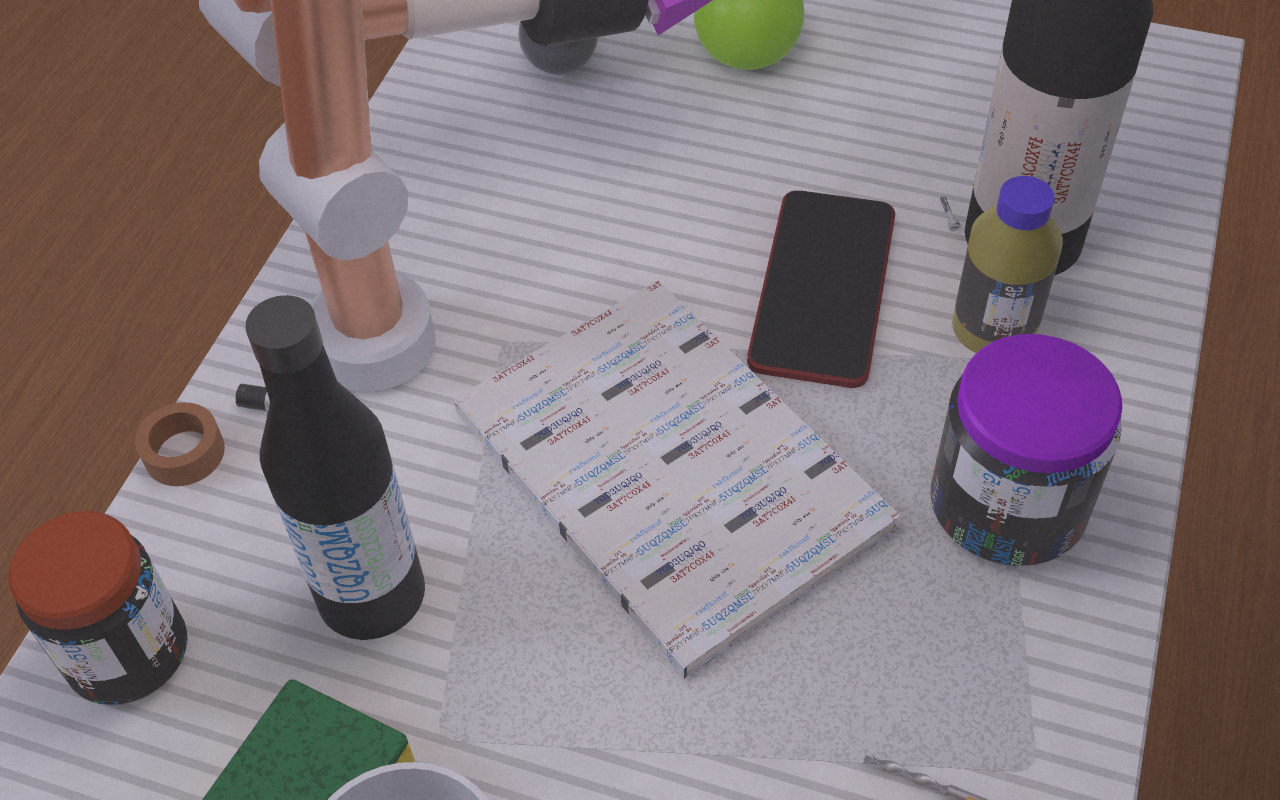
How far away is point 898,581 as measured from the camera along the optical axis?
0.83 metres

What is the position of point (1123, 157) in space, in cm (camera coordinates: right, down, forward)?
(32.7, -16.4, 102.3)

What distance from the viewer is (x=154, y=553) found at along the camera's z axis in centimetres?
85.4

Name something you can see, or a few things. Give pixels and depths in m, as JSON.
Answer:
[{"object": "bottle", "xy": [1008, 265], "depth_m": 0.859}, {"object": "bolt", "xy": [952, 220], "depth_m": 0.982}]

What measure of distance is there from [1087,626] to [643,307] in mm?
323

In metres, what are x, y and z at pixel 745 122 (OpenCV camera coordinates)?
(0.074, -0.193, 1.054)

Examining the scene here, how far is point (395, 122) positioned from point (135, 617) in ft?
1.46

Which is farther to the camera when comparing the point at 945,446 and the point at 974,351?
the point at 974,351

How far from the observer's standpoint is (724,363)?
90.8cm

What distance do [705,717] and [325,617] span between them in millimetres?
211

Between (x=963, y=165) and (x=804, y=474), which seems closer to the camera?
(x=804, y=474)

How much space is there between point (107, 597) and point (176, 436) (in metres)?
0.19

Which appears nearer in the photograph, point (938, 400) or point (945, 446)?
point (945, 446)

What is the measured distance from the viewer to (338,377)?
91.0 cm

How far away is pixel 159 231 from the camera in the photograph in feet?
6.42

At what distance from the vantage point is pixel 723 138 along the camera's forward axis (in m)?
1.04

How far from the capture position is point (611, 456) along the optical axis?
0.87 meters

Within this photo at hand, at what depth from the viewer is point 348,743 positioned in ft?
2.43
